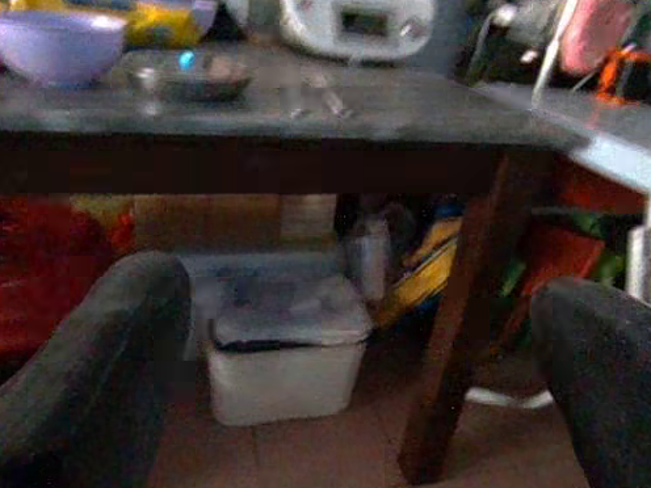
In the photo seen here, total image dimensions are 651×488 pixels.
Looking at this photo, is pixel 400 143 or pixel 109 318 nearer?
pixel 109 318

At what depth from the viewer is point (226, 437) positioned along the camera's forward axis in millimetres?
1080

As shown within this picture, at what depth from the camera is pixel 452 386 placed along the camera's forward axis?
89.2 cm

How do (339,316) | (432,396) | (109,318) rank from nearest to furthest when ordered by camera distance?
(109,318) → (432,396) → (339,316)

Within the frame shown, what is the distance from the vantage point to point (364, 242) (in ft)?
3.753

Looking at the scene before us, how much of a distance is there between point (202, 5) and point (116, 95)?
0.491 m

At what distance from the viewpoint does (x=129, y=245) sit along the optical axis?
1104mm

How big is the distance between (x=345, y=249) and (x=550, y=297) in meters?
1.104

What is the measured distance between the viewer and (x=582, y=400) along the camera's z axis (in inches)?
3.31

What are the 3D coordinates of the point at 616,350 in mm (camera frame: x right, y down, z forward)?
(42, 16, 77)

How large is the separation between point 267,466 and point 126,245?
1.752 ft

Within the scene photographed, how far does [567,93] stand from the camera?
97.2 cm

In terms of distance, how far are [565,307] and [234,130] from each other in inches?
19.40

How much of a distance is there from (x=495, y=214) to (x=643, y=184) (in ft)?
0.587

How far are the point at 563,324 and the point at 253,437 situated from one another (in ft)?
3.559

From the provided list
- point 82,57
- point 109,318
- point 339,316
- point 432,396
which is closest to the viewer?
point 109,318

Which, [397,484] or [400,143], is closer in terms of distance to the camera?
[400,143]

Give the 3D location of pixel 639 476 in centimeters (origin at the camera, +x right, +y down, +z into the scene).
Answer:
(4.2, 3.1, 7.0)

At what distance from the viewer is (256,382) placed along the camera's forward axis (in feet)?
3.451

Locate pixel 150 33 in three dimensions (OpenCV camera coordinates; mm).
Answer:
(-262, -315, 796)

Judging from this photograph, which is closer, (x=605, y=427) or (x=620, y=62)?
(x=605, y=427)

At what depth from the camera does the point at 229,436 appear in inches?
42.66

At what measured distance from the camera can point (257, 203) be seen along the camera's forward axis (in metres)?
1.126
